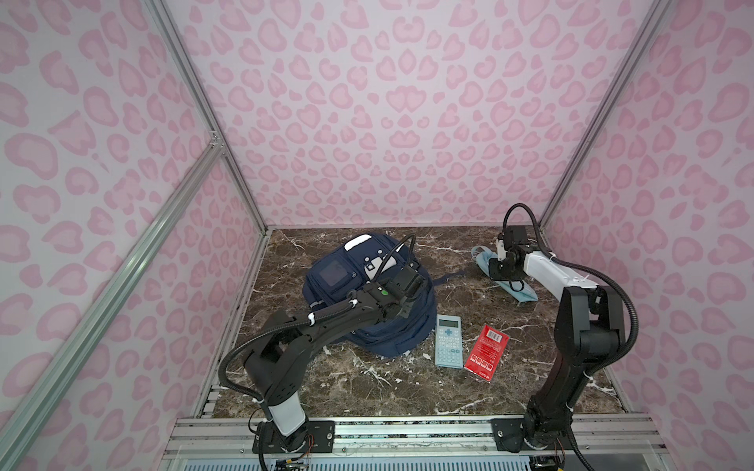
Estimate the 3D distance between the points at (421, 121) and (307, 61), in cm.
37.1
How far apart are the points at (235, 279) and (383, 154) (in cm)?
70.6
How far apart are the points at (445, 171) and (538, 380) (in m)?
0.73
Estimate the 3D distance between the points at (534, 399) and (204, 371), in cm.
92.5
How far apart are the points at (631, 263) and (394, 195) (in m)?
0.79
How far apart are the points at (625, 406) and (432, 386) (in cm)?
55.2
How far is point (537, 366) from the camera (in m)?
0.86
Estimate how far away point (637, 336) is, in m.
0.47
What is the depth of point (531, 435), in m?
0.68
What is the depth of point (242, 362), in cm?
48.8
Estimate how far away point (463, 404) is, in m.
0.80
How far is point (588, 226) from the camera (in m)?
1.01
